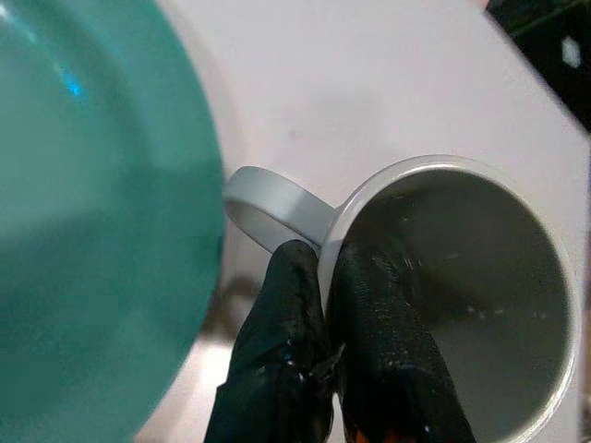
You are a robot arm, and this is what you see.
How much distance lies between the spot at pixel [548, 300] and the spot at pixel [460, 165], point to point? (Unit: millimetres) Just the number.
51
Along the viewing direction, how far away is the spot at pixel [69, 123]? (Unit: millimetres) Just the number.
143
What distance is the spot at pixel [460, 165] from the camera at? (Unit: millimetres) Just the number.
99
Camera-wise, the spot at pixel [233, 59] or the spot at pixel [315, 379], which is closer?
spot at pixel [315, 379]
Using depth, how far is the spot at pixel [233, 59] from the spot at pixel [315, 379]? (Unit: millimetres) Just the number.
177
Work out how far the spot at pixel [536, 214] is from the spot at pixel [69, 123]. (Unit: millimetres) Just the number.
163
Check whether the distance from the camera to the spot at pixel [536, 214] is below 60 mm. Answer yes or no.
no
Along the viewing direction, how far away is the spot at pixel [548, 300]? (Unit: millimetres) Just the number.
111
